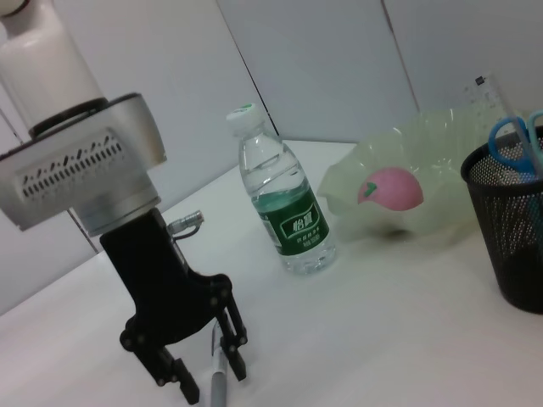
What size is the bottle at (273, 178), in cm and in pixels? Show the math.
Actual size: about 18.0 cm
Edge pixels: (238, 108), (319, 269)
Size in the image = sqrt((319 - 238)^2 + (269 - 108)^2) = 180 px
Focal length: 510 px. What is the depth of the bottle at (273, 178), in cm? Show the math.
Depth = focal length * actual size / size in the image = 510 * 18.0 / 180 = 51.0 cm
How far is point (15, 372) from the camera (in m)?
0.618
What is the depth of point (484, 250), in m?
0.445
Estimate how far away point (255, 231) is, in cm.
68.2
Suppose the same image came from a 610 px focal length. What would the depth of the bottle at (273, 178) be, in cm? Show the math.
Depth = focal length * actual size / size in the image = 610 * 18.0 / 180 = 61.0 cm
